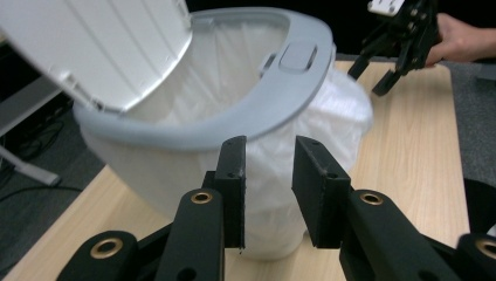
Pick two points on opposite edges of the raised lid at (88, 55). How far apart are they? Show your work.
Physical span ≈ 13.9 cm
Endpoints: (23, 55), (181, 55)
Span in the image = 181 − 23 = 158 px
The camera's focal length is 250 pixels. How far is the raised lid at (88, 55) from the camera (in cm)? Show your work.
Depth = focal length × physical span / span in the image = 250 × 13.9 / 158 = 22.0 cm
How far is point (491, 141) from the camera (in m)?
1.034
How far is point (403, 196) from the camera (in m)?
0.350
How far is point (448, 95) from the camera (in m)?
0.454
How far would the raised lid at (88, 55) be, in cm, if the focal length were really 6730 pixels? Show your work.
Depth = focal length × physical span / span in the image = 6730 × 13.9 / 158 = 592.1 cm
